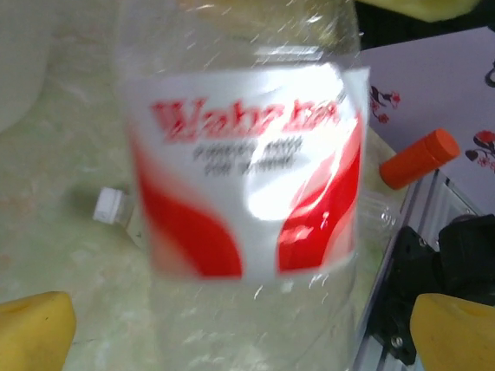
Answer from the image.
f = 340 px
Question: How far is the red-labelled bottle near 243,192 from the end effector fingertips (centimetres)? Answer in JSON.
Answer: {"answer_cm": 3.5}

